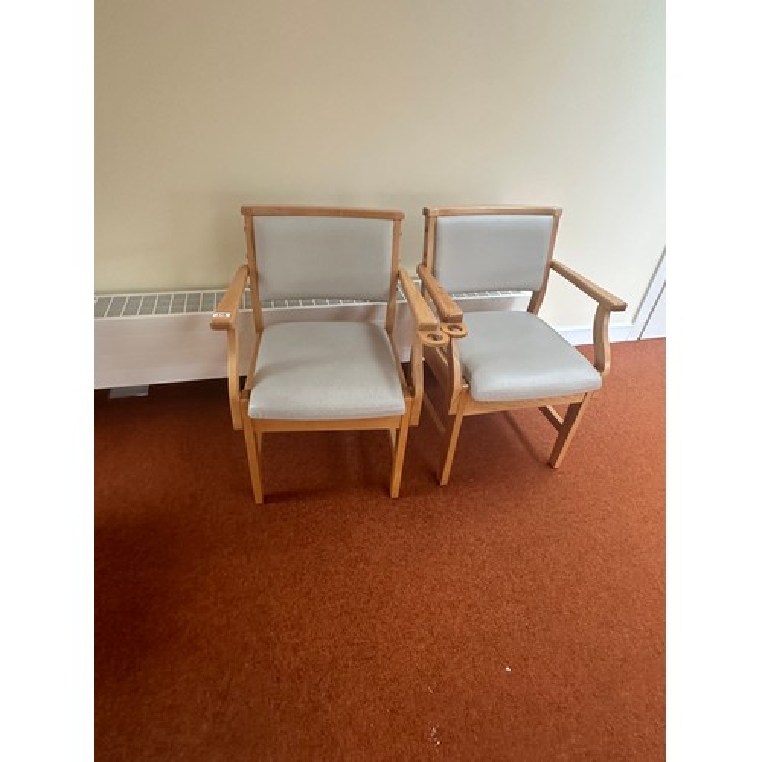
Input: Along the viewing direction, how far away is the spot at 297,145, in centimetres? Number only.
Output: 170.3
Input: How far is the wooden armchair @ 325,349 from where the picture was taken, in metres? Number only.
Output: 1.584
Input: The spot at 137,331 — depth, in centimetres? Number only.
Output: 174.3
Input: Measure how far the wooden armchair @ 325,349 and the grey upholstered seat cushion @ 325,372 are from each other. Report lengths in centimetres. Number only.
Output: 12.3
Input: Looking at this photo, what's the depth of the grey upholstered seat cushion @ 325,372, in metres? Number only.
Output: 1.485
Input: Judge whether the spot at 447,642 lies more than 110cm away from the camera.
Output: Yes
